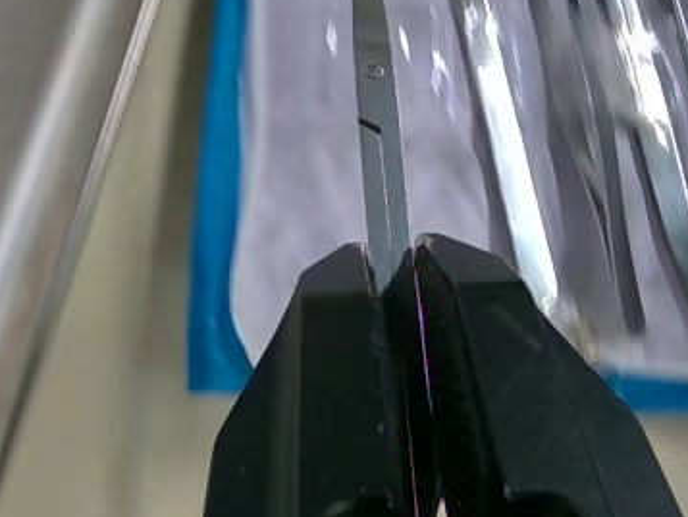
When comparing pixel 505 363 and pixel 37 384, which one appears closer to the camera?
pixel 505 363

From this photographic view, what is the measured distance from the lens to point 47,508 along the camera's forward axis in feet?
0.496

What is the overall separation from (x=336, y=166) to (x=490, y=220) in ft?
0.117

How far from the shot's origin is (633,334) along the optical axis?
164mm

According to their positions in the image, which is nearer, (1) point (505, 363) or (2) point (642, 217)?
(1) point (505, 363)

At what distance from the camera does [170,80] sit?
0.180 m

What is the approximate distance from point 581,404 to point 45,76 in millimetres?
160

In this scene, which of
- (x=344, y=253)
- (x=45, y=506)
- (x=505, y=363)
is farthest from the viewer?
(x=45, y=506)

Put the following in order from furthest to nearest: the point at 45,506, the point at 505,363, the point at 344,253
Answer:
the point at 45,506, the point at 344,253, the point at 505,363

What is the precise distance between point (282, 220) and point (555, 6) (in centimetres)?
9.3

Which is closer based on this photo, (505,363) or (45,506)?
(505,363)

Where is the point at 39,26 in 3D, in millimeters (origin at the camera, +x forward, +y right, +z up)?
(188, -78, 60)

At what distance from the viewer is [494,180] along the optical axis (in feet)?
0.561

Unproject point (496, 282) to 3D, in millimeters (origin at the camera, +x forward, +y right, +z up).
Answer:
(80, 16, -2)

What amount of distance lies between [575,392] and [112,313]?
11.8 centimetres

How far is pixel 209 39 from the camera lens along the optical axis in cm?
18.3

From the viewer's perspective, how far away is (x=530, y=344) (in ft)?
0.238

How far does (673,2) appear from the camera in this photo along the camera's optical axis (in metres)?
0.194

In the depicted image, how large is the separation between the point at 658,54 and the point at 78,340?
15.4 cm

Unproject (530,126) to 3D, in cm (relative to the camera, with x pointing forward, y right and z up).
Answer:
(17.7, 4.4, 3.1)

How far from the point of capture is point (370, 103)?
114 millimetres

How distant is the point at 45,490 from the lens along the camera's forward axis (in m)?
0.152

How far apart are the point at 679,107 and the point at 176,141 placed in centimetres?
12.2
